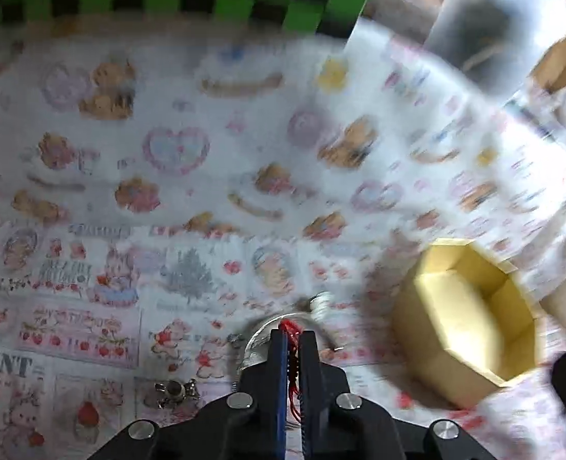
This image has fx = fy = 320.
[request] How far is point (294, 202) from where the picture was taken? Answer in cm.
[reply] 20.4 centimeters
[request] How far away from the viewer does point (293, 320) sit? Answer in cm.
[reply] 18.2 centimeters
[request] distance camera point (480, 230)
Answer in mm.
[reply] 260 millimeters
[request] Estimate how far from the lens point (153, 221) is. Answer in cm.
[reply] 19.5 centimeters
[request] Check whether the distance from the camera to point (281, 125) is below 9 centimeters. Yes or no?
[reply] no
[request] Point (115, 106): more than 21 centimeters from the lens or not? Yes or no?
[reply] no
